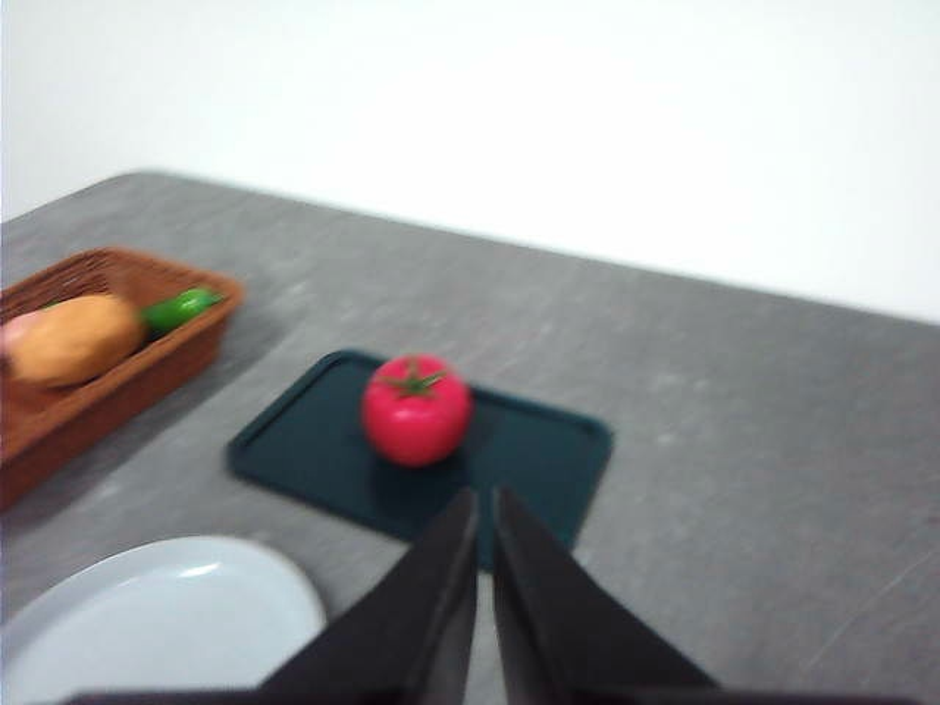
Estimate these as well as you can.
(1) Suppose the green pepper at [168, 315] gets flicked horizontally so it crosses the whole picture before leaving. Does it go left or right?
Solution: Right.
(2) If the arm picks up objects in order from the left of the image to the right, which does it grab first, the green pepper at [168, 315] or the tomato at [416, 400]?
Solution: The green pepper.
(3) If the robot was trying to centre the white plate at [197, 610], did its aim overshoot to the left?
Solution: No.
